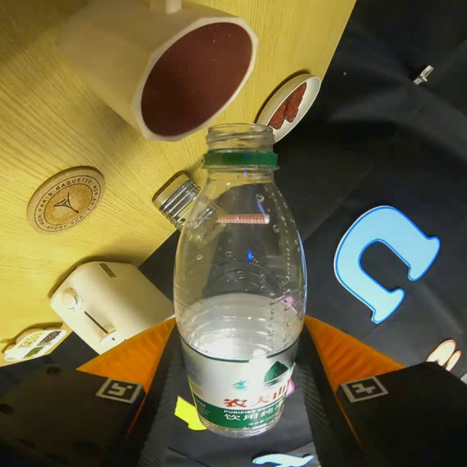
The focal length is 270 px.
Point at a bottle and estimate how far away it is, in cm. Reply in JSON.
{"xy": [241, 287], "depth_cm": 9.9}
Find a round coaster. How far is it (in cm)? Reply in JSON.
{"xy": [66, 199], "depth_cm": 23.4}
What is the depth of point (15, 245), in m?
0.202
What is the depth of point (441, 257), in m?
0.651
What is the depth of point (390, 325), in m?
0.611
